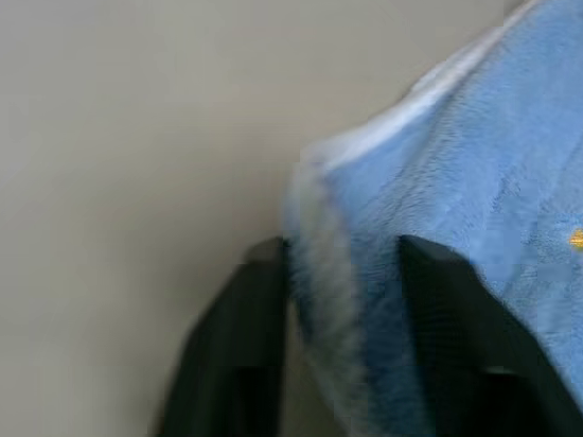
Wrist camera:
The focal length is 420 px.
closer: the spot at (x=444, y=192) or the spot at (x=582, y=414)	the spot at (x=582, y=414)
viewer distance to the spot at (x=547, y=237)	5 inches
the spot at (x=297, y=251) distance from lens	4 inches
